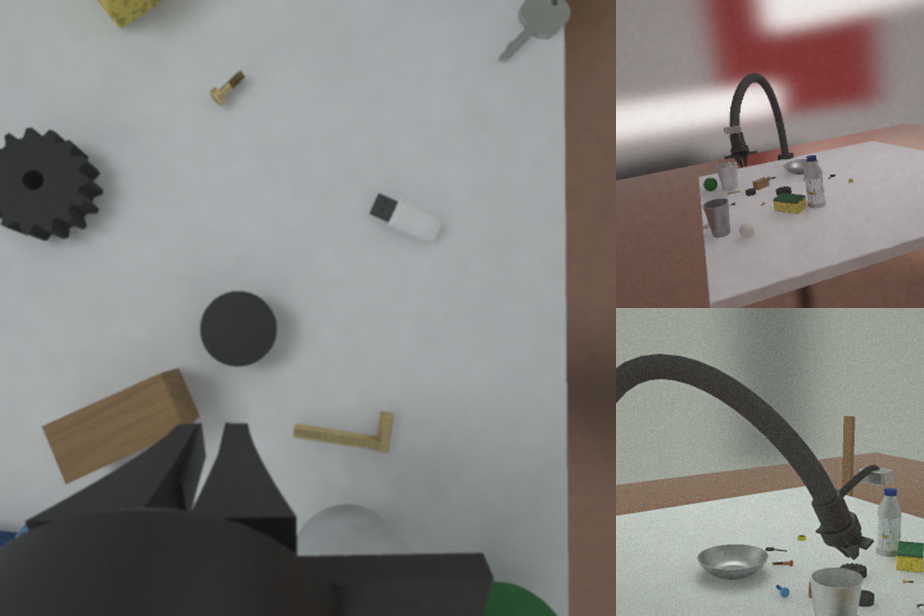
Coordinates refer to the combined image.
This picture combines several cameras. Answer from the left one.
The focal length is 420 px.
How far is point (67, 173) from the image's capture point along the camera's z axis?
0.713 ft

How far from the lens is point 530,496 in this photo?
0.23 meters

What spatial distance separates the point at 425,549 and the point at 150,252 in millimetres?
221

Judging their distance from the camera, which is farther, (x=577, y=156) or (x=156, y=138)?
(x=577, y=156)

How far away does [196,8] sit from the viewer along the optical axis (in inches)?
9.61

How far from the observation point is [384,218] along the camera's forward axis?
23.5 centimetres

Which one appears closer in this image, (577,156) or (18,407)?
(18,407)

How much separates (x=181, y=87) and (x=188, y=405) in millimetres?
178

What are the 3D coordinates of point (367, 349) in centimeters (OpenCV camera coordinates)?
(3.3, 2.3, 23.5)

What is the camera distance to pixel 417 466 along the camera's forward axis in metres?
0.23

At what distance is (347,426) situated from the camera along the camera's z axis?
0.761 feet

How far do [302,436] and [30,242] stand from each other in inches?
7.15

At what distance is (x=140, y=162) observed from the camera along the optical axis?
237mm

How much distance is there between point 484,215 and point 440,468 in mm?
145

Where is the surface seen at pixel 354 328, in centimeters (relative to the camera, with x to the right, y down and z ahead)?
(2.6, 1.1, 23.6)

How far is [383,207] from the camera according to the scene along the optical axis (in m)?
0.23
